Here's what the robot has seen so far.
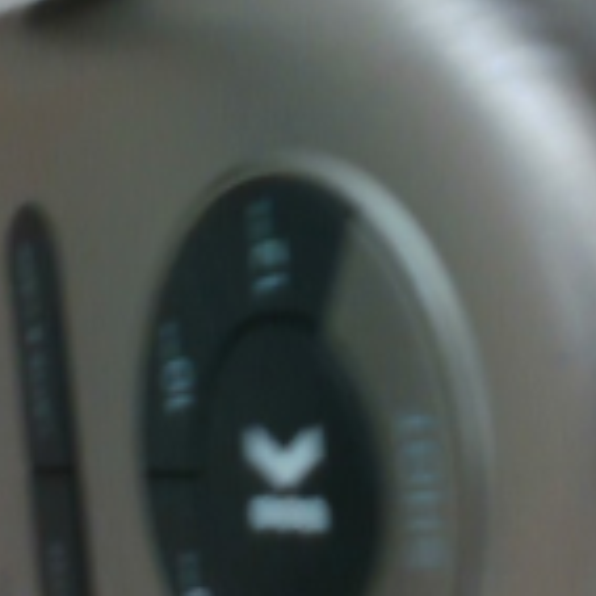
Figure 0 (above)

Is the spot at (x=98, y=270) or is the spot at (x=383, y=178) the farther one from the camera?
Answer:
the spot at (x=98, y=270)
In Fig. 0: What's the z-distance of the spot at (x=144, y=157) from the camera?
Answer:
16.1 cm
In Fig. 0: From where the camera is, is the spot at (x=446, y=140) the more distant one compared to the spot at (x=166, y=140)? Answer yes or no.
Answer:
no
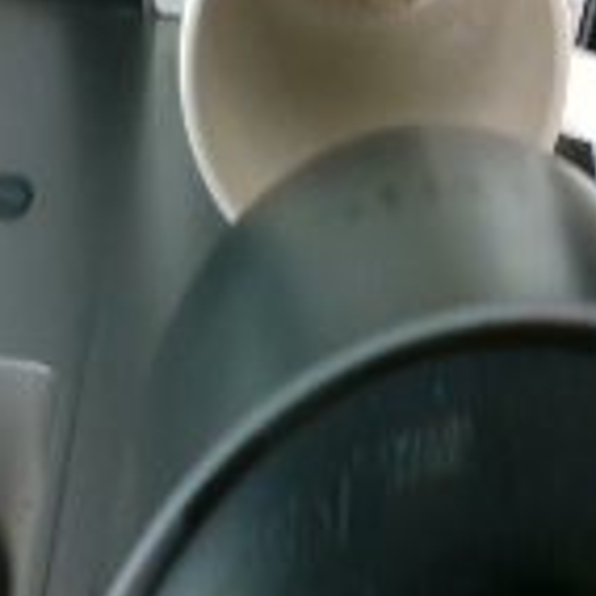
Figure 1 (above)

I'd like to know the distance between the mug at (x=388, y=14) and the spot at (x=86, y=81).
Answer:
9.9 cm
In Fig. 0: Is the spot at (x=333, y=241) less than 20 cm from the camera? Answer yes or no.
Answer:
yes
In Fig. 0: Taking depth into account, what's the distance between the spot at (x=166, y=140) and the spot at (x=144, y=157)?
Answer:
0.5 cm
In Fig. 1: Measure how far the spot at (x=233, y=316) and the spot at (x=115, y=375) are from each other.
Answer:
13.5 cm
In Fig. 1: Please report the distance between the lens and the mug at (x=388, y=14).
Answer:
33.4 cm
